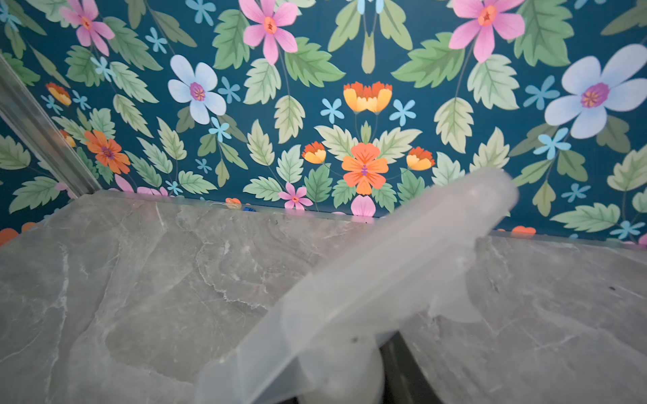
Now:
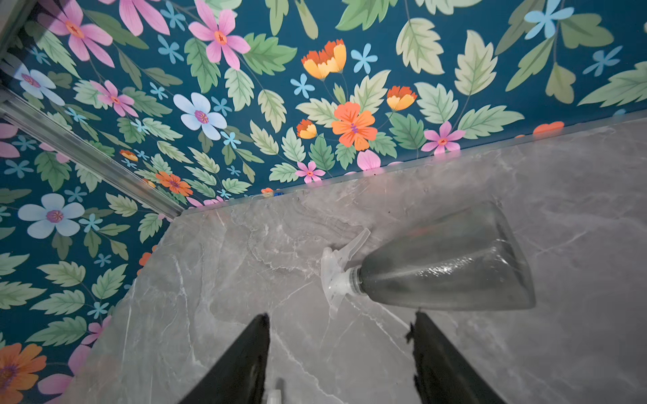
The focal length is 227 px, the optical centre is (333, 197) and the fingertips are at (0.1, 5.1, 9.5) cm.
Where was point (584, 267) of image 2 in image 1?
[580, 372]
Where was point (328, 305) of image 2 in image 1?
[302, 372]
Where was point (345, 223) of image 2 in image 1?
[333, 266]
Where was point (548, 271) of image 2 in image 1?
[549, 369]
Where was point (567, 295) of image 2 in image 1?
[570, 399]
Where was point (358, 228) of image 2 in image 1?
[348, 276]
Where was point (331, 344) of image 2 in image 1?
out of view
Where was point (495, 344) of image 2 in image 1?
out of view
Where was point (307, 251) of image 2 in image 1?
[280, 288]
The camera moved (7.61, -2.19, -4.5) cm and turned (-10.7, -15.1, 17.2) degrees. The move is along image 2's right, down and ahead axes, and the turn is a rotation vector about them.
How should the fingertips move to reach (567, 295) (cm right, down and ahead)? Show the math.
Match in image 1: (570, 399)
Lens distortion: small
Corrected for the turn = (570, 399) rotated by (10.7, 15.1, -17.2) degrees = (761, 295)
Disparity in x = 761 - 567 = 194 px
Pixels from centre = 761 - 333 = 428 px
Depth = (focal length * move right - pixels from centre * move ahead) / disparity = (227 * 7.61 - 428 * (-4.5)) / 194 = (1727.47 - (-1926)) / 194 = 3653.47 / 194 = 18.8 cm
Right of the camera ≈ 19.4 cm
Down from the camera ≈ 7.7 cm
From the fingertips = (right, down, depth) - fingertips = (19.4, 7.7, 18.8) - (0.1, 5.1, 9.5) = (19.3, 2.6, 9.3) cm
Between the fingers? no
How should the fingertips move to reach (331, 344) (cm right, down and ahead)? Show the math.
Match in image 1: out of view, so can't triangulate
Depth ≈ 25.9 cm
Right of the camera ≈ -0.2 cm
Down from the camera ≈ 15.7 cm
From the fingertips = (right, down, depth) - fingertips = (-0.2, 15.7, 25.9) - (0.1, 5.1, 9.5) = (-0.3, 10.6, 16.4) cm
Between the fingers? no
